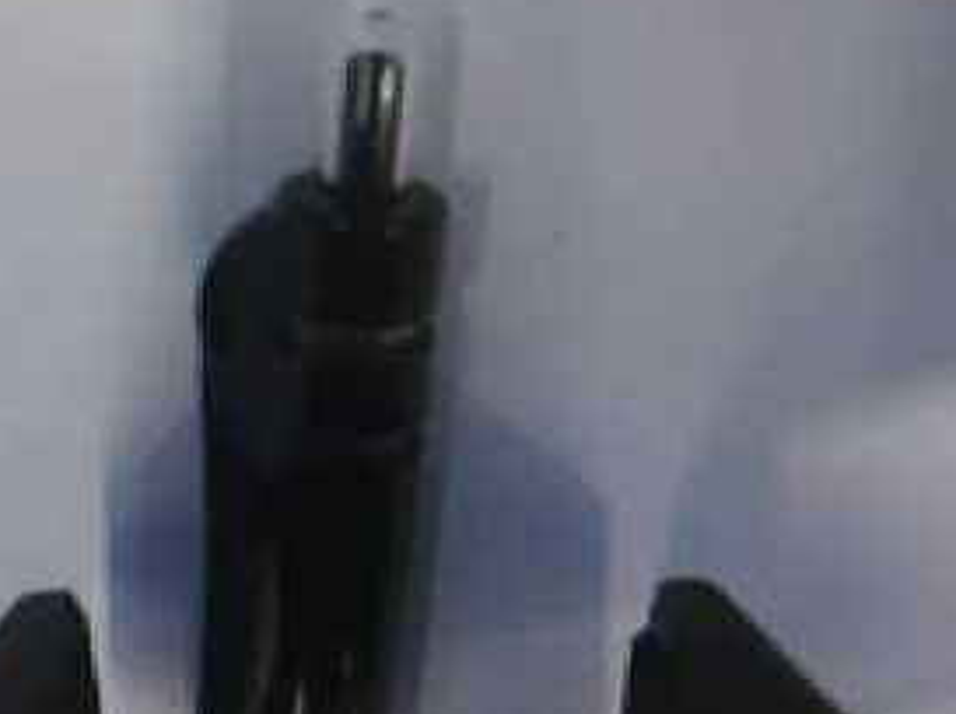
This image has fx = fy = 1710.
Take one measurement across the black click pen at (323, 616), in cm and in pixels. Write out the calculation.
Physical span ≈ 1.4 cm
Opposite edges: (206, 607), (401, 623)
Span in pixels = √((401 - 206)² + (623 - 607)²) = 196 px
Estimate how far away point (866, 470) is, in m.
0.12
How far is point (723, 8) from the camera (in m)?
0.11
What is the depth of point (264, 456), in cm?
11.3
